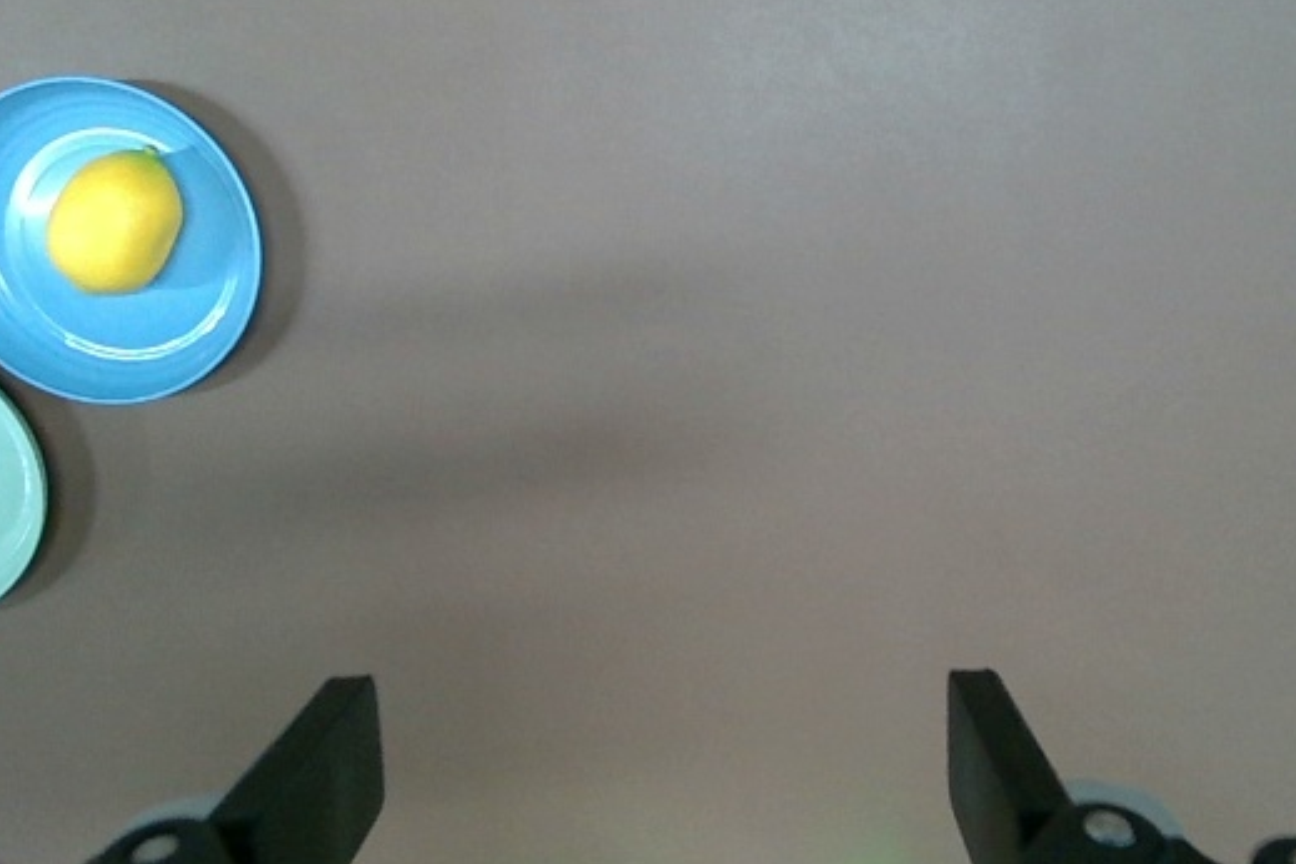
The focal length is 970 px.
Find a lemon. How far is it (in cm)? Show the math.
Position in the image: (116, 216)
Edge pixels: (114, 153), (114, 293)
Apparent size = 293 - 153 = 140 px
Actual size ≈ 8.0 cm
Depth = focal length × actual size / apparent size = 970 × 8.0 / 140 = 55.4 cm
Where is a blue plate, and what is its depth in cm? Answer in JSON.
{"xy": [143, 343], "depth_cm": 60.3}
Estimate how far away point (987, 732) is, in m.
0.128
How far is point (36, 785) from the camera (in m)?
0.672
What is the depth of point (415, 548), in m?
0.641
